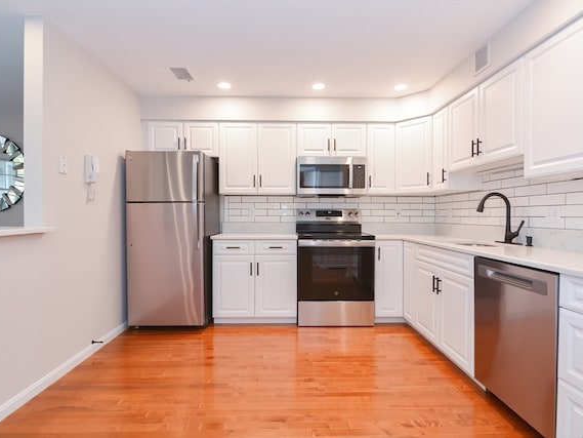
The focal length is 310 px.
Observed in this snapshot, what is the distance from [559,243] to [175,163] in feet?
10.1

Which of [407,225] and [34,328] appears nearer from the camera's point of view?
[34,328]

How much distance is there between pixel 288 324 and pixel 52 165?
7.93 ft

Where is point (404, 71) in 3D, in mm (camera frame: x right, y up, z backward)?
(1018, 1333, -2850)

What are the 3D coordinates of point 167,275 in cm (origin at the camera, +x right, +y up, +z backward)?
(-119, -54, -301)

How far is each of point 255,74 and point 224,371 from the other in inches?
99.3

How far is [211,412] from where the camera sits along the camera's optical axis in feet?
5.87

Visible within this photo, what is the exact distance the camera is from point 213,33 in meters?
2.23

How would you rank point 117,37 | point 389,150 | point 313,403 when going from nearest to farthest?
point 313,403 < point 117,37 < point 389,150

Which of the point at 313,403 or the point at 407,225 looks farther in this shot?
the point at 407,225

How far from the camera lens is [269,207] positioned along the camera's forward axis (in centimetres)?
375

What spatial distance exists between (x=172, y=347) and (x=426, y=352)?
2133 mm

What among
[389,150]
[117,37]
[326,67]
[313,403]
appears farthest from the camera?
[389,150]

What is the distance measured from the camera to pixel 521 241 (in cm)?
246

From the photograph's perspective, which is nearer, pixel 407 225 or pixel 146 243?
pixel 146 243

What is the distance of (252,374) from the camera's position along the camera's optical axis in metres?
2.21

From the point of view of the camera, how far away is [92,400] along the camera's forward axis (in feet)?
6.28

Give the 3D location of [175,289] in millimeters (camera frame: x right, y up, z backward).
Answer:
(-1114, -681, -3011)

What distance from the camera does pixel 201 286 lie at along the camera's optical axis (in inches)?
118

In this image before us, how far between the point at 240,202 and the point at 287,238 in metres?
0.89

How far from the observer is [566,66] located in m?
1.73

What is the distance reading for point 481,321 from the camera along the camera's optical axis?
195cm

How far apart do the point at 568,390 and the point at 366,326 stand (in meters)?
1.89
